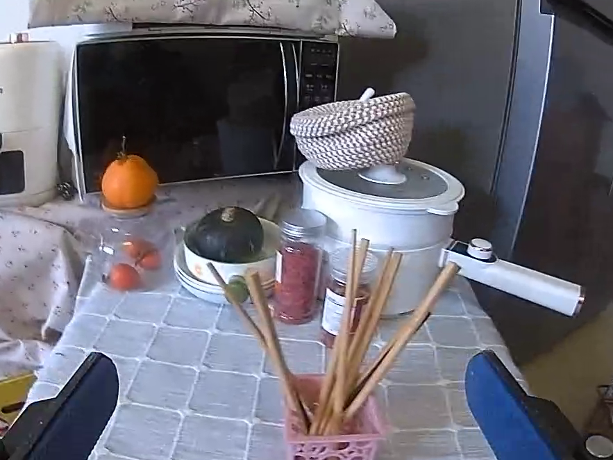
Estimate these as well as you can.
Question: What's the range from the camera to the white electric pot @ (404,208)?
Answer: 503 mm

Question: Quick check: how far is the microwave @ (203,102) from the white electric pot @ (404,208)?
Answer: 369 mm

Question: What's the biggest dimension of the dark squash @ (230,233)?
Answer: 115 mm

Question: Tell me the distance from the viewpoint to the microwave @ (203,102).
Answer: 660 mm

Question: Need depth of the dark squash @ (230,233) from the camera.
Answer: 597 mm

